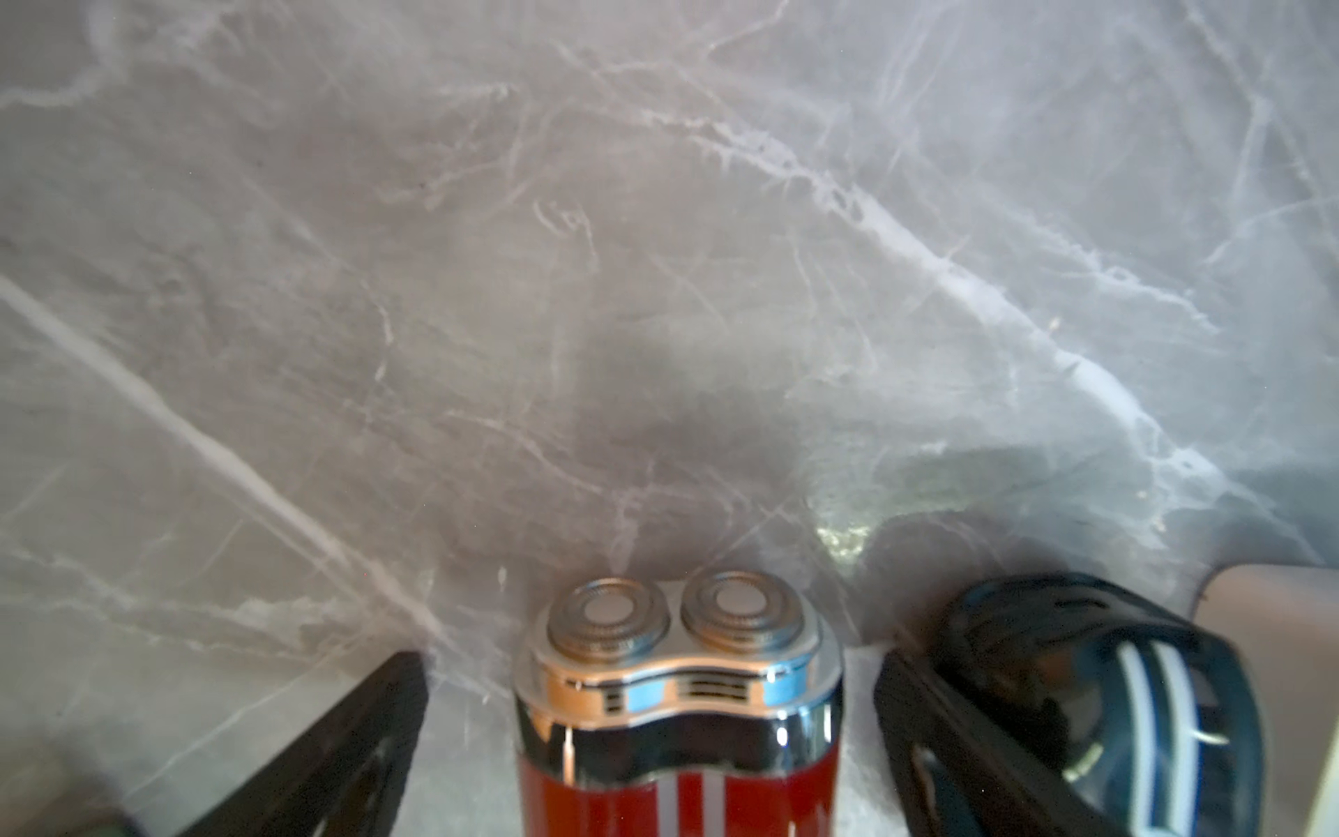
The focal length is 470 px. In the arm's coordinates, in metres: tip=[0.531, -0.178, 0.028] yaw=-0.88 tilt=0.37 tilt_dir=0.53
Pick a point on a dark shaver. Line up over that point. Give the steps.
Dark shaver: at (1086, 695)
Going straight down, the gripper lands at: (655, 676)
Gap right in the picture: about 0.068 m
Gap up in the picture: about 0.010 m, after correcting for the viewing angle (in raw pixels, the point is below the landing spot)
Picture right, in the arm's axes = (cos(yaw), sin(yaw)) = (cos(-0.88), sin(-0.88)) = (0.637, -0.771)
Picture up, in the arm's axes = (-sin(yaw), cos(yaw)) = (0.771, 0.637)
Move = gap right * picture right + gap up * picture up = 0.068 * (0.637, -0.771) + 0.010 * (0.771, 0.637) = (0.051, -0.046) m
Goal = tip + move = (0.531, -0.178) + (0.051, -0.046) = (0.582, -0.224) m
Length of the move = sqrt(0.051^2 + (-0.046)^2) = 0.069 m
Already lined up (within 0.02 m)? 0.069 >= 0.02, so no
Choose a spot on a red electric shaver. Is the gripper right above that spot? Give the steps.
Red electric shaver: at (678, 695)
Going straight down, the gripper lands at: (655, 676)
Gap right in the picture: about 0.001 m
Gap up in the picture: about 0.014 m, after correcting for the viewing angle (in raw pixels, the point is below the landing spot)
Picture right, in the arm's axes = (cos(yaw), sin(yaw)) = (cos(-0.88), sin(-0.88)) = (0.637, -0.771)
Picture up, in the arm's axes = (-sin(yaw), cos(yaw)) = (0.771, 0.637)
Move = gap right * picture right + gap up * picture up = 0.001 * (0.637, -0.771) + 0.014 * (0.771, 0.637) = (0.011, 0.008) m
Goal = tip + move = (0.531, -0.178) + (0.011, 0.008) = (0.542, -0.170) m
Length of the move = sqrt(0.011^2 + 0.008^2) = 0.014 m
Lined up (within 0.02 m)? 0.014 < 0.02, so yes
